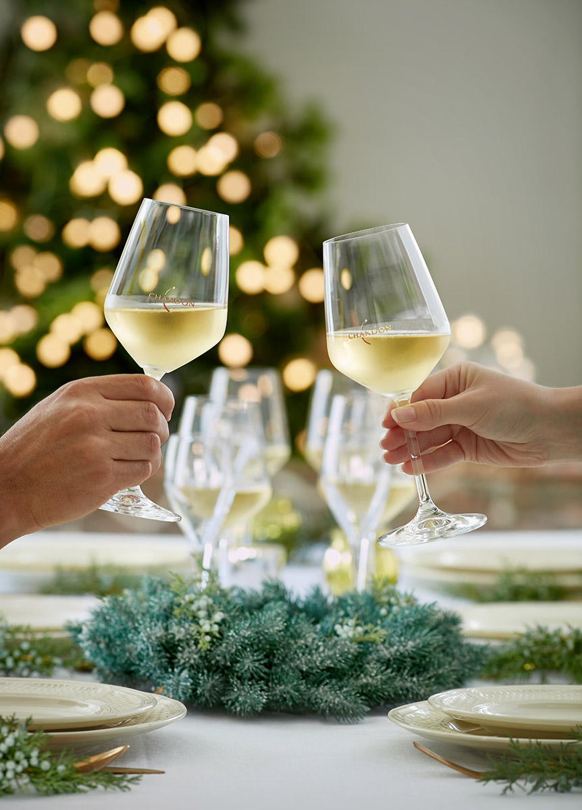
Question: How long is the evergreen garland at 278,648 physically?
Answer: Roughly 13.7 inches at its longest.

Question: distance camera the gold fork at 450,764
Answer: About 36.0 inches.

